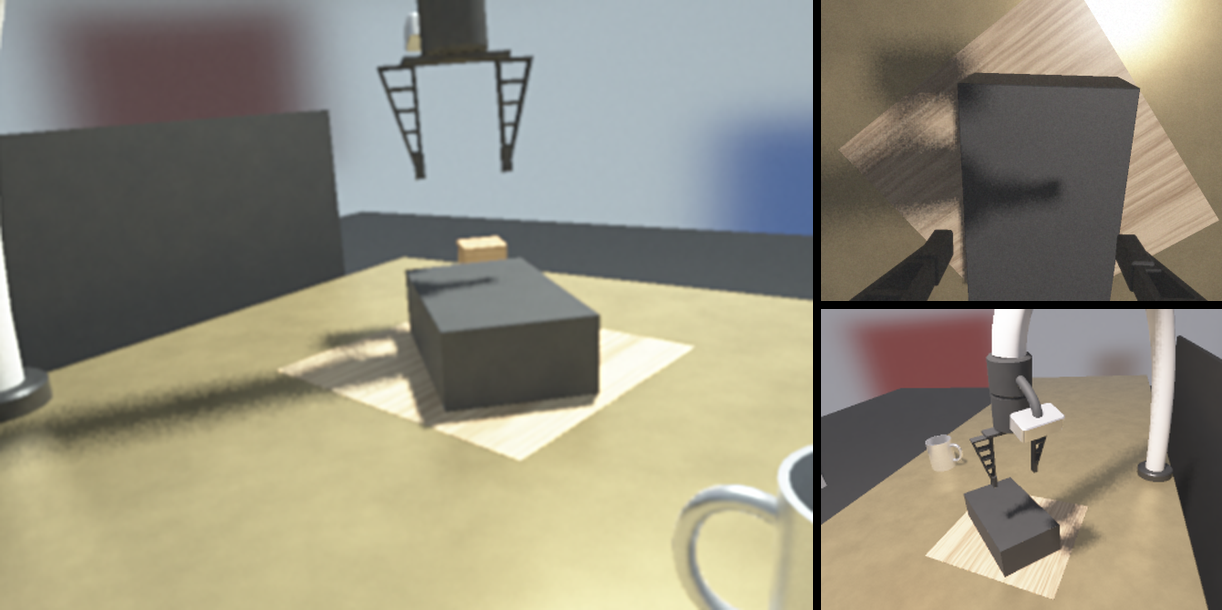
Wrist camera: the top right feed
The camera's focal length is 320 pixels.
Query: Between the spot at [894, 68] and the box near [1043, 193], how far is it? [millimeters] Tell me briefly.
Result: Measured in 3D, the distance from the box near [1043, 193] to the spot at [894, 68] is 172 millimeters.
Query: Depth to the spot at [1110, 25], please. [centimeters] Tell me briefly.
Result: Measured from the camera, the spot at [1110, 25] is 26.1 centimeters away.
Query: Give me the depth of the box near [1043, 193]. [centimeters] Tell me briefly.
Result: From where the picture was taken, the box near [1043, 193] is about 24.2 centimeters away.
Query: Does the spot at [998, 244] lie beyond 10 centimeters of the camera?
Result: yes
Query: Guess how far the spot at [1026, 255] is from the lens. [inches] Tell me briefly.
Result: The distance from the camera to the spot at [1026, 255] is 10.3 inches.
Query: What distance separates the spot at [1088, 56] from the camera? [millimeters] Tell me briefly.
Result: The range from the camera to the spot at [1088, 56] is 269 millimeters.
